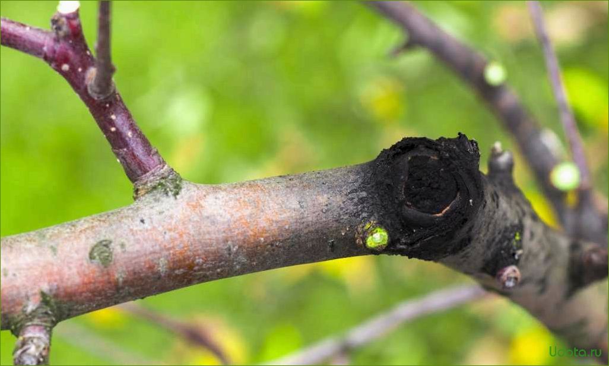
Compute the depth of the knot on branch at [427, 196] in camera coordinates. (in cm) The knot on branch at [427, 196] has a depth from the camera of 30.5 centimeters.
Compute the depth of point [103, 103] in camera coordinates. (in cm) Point [103, 103] has a depth from the camera of 30.9 centimeters.
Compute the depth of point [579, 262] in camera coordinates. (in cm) Point [579, 262] has a depth from the camera of 39.2 centimeters.
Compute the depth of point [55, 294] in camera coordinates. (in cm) Point [55, 294] has a depth from the camera of 29.4 centimeters.
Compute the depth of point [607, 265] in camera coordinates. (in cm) Point [607, 265] has a depth from the camera of 38.9 centimeters.
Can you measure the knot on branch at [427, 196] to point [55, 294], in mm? Point [55, 294] lies at a distance from the knot on branch at [427, 196] of about 123 millimeters.
